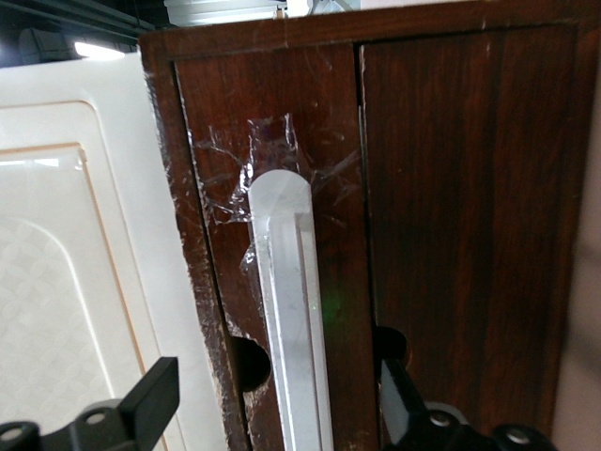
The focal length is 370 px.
**Question:** Give me the depth of the handle.
**Answer:** The handle sits about 15.9 centimetres away.

**Question:** left/right distance from the fingertips to the handle
**Answer:** Probably 0.5 centimetres to the right.

